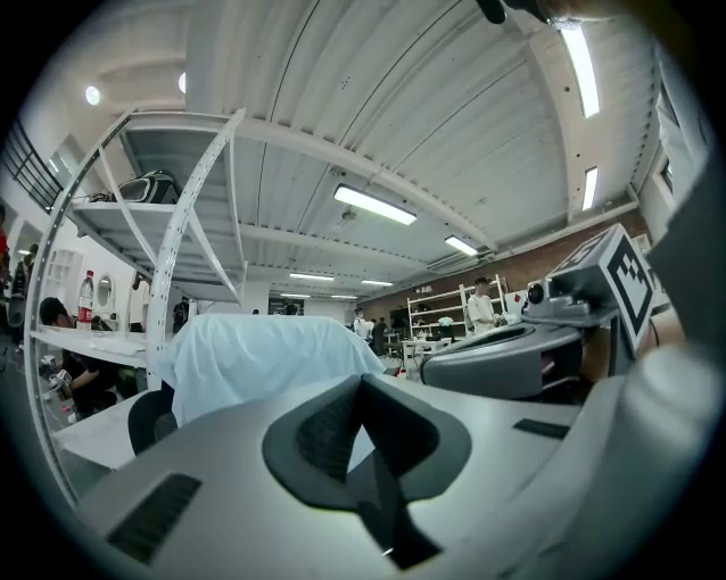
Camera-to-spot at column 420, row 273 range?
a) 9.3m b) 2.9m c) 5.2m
c
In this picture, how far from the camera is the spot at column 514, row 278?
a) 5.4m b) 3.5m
b
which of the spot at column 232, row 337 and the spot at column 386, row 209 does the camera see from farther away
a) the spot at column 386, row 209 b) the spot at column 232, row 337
a
